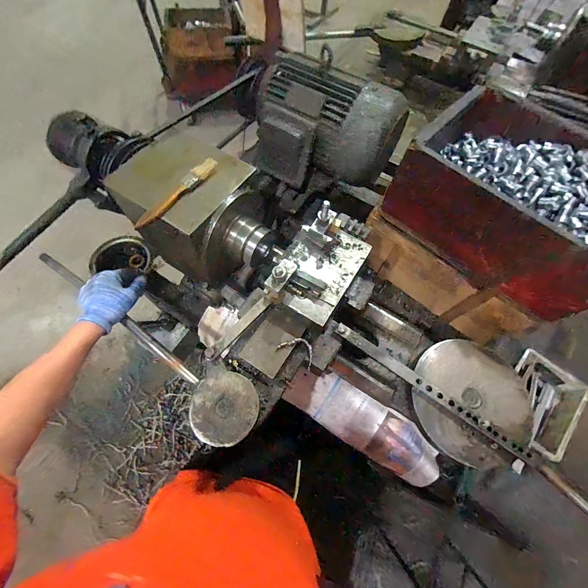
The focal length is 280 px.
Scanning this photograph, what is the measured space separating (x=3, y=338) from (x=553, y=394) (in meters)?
1.135

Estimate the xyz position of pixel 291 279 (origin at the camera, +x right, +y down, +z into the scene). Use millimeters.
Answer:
(-4, -23, 454)

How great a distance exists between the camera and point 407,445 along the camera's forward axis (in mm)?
502

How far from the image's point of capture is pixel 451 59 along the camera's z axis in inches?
35.24

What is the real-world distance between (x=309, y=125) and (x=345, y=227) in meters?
0.210

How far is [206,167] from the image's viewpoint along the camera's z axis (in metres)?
0.415

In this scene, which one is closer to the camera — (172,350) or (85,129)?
(85,129)

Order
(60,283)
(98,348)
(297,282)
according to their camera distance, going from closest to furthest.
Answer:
(297,282) → (60,283) → (98,348)

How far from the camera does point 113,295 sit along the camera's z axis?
18.42 inches

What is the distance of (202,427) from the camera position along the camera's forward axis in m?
0.394

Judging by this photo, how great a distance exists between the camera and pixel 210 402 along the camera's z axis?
409 mm

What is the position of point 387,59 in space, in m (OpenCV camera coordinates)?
(0.325, -0.814, 0.987)

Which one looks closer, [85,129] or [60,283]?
[85,129]

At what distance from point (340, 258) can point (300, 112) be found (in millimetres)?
313

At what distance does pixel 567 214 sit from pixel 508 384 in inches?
11.10

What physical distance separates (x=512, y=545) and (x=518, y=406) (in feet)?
1.003

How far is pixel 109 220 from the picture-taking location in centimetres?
63.6

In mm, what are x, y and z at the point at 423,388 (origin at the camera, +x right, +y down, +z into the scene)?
(204, 150, 445)

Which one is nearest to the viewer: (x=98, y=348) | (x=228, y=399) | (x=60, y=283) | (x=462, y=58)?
(x=228, y=399)

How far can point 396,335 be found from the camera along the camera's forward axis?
0.527 m

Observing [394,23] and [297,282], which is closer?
[297,282]

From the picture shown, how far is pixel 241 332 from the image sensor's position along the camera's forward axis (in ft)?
1.485

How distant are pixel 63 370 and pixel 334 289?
1.391 ft
